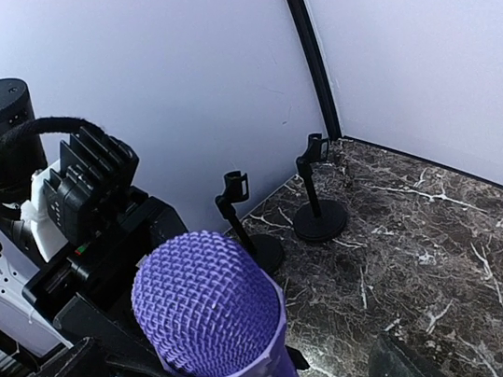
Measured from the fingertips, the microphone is 0.024 m away.
